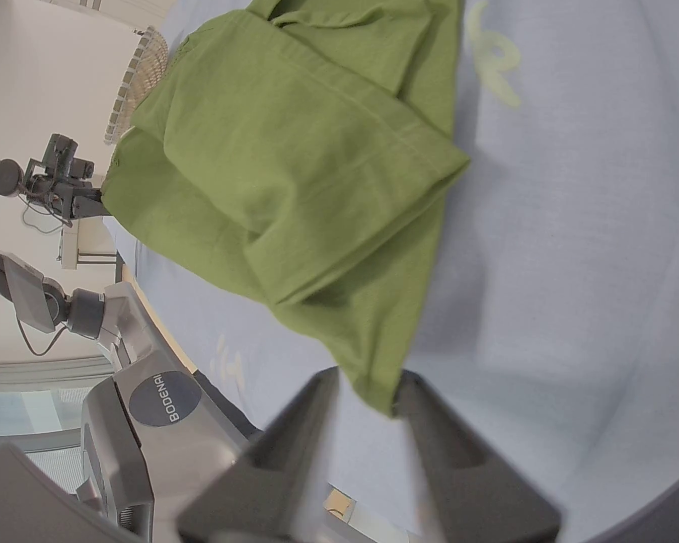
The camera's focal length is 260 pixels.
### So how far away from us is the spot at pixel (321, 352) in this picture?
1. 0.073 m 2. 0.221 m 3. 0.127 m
3

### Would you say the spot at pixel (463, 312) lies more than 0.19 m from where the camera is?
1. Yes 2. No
2

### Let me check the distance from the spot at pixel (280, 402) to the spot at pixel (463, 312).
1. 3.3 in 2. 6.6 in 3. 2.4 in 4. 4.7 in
4

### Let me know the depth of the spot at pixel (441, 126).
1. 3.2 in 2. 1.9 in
1

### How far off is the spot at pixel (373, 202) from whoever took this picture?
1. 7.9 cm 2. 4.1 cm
1

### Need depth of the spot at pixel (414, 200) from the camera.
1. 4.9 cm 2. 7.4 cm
2

